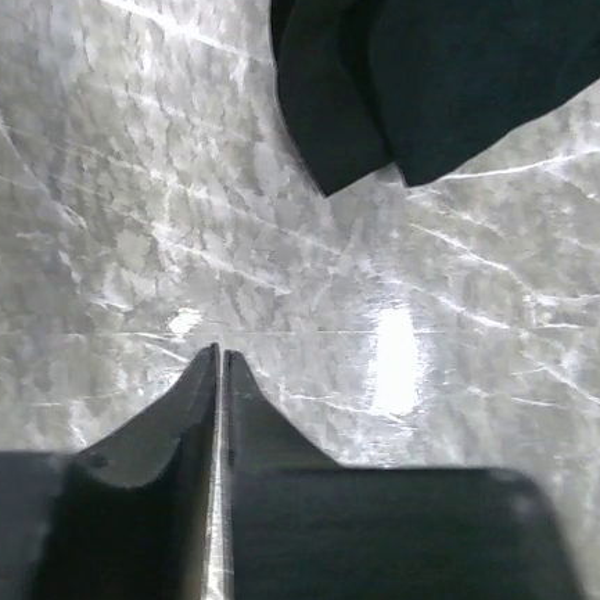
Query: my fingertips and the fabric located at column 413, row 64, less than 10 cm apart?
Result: no
